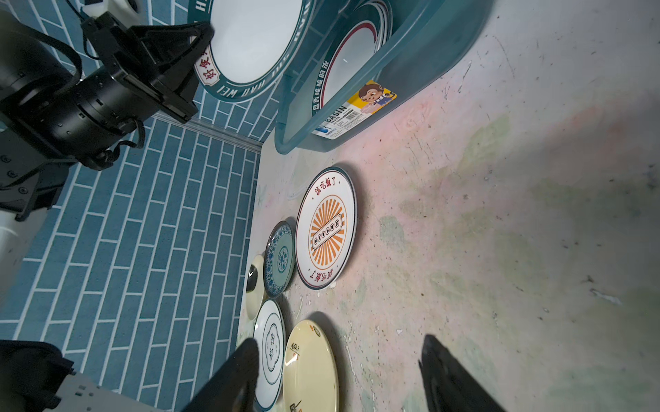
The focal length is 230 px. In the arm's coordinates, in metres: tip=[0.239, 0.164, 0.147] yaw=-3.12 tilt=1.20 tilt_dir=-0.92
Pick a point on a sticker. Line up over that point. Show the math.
Sticker: at (374, 96)
Going straight down, the gripper lands at: (496, 334)
Error right in the picture: about -0.048 m
Error up in the picture: about 0.225 m
Picture right, in the arm's axes = (cos(yaw), sin(yaw)) = (cos(-3.12), sin(-3.12)) = (-1.000, -0.022)
Picture up, in the arm's axes = (-sin(yaw), cos(yaw)) = (0.022, -1.000)
Move = error right * picture right + error up * picture up = -0.048 * (-1.000, -0.022) + 0.225 * (0.022, -1.000) = (0.053, -0.224) m
Goal = tip + move = (0.239, 0.164) + (0.053, -0.224) = (0.292, -0.060) m
Distance to move = sqrt(0.053^2 + (-0.224)^2) = 0.230 m
Lined up already (within 0.02 m)? 0.230 >= 0.02, so no
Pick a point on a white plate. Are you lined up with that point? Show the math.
White plate: at (326, 225)
Going straight down, the gripper lands at: (496, 334)
Error right in the picture: about -0.216 m
Error up in the picture: about 0.139 m
Picture right, in the arm's axes = (cos(yaw), sin(yaw)) = (cos(-3.12), sin(-3.12)) = (-1.000, -0.022)
Picture up, in the arm's axes = (-sin(yaw), cos(yaw)) = (0.022, -1.000)
Move = error right * picture right + error up * picture up = -0.216 * (-1.000, -0.022) + 0.139 * (0.022, -1.000) = (0.219, -0.134) m
Goal = tip + move = (0.239, 0.164) + (0.219, -0.134) = (0.458, 0.030) m
Distance to move = sqrt(0.219^2 + (-0.134)^2) = 0.257 m
Lined up (within 0.02 m)? 0.257 >= 0.02, so no
